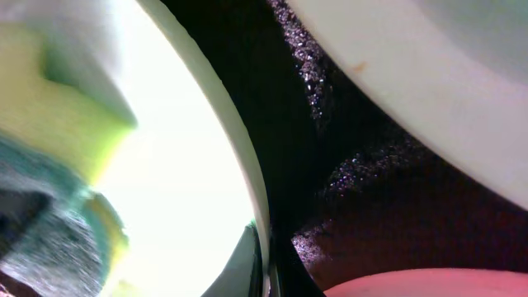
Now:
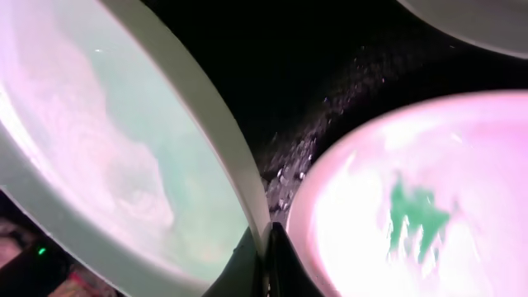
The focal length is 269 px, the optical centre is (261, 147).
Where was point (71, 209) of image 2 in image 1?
out of view
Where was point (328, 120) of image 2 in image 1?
[326, 254]
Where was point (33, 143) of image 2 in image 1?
out of view
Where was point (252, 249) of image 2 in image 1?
on the gripper
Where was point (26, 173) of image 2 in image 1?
out of view
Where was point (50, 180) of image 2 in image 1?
out of view
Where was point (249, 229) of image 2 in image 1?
on the gripper
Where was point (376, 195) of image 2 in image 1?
out of view
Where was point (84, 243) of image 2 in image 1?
out of view
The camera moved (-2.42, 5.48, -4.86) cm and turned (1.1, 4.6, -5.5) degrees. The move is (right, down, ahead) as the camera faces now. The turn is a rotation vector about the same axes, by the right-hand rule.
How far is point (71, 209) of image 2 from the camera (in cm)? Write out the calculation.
In image 1: out of view, so can't triangulate
Estimated depth ≈ 17.2 cm
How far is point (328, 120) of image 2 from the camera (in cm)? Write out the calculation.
In image 1: (326, 254)
Lens distortion: small
With the camera's turn undone = (326, 254) rotated by (-1.1, -4.6, 5.5) degrees = (293, 263)
Disparity in y = 263 - 120 = 143 px
Pixels from centre = 263 - 147 = 116 px
Depth = (focal length · move down - pixels from centre · move ahead) / disparity = (269 · 5.48 - 116 · (-4.86)) / 143 = (1474.12 - (-563.76)) / 143 = 2037.88 / 143 = 14.3 cm
